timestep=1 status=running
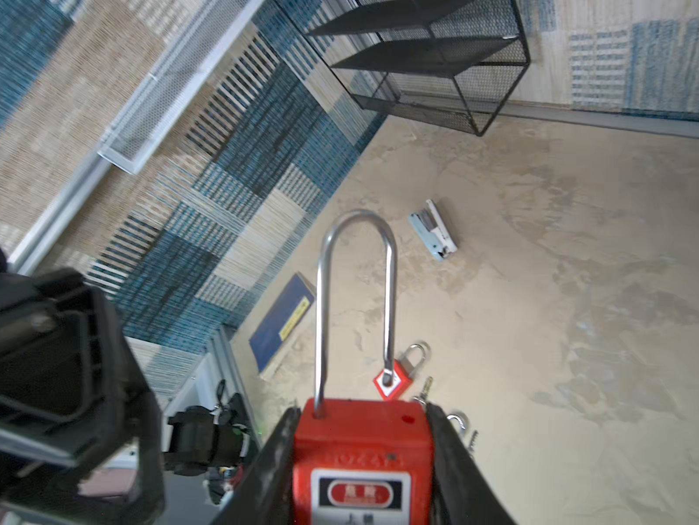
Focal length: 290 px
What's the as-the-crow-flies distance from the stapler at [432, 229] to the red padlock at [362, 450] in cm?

42.3 centimetres

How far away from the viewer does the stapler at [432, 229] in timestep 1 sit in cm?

46.8 centimetres

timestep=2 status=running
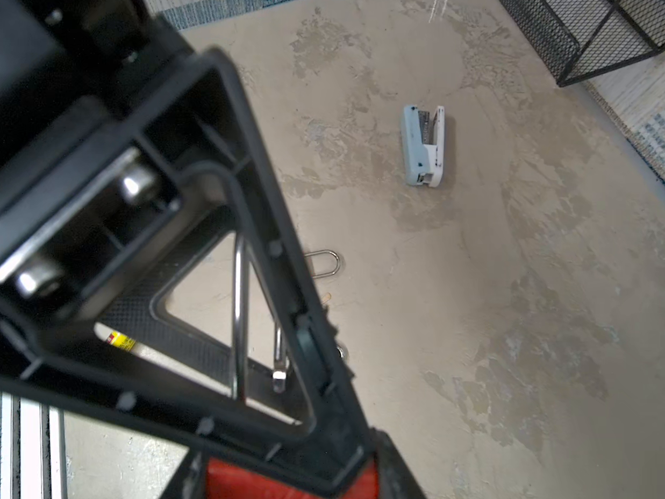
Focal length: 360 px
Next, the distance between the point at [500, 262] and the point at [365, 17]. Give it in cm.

40.7 centimetres

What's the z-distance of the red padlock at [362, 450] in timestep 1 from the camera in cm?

7.7 centimetres

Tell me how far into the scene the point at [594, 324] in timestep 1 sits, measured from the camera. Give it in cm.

31.5 centimetres

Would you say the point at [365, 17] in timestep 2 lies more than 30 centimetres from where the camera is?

yep

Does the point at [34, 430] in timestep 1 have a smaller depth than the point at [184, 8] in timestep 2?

yep

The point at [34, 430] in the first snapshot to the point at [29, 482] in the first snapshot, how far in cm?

7.3 centimetres

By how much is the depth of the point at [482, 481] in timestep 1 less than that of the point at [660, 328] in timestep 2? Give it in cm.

34.8 centimetres

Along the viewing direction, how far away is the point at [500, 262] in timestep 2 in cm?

43.1 centimetres

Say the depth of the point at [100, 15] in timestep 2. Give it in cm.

5.2 centimetres

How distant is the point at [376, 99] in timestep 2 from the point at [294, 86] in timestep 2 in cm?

11.7 centimetres

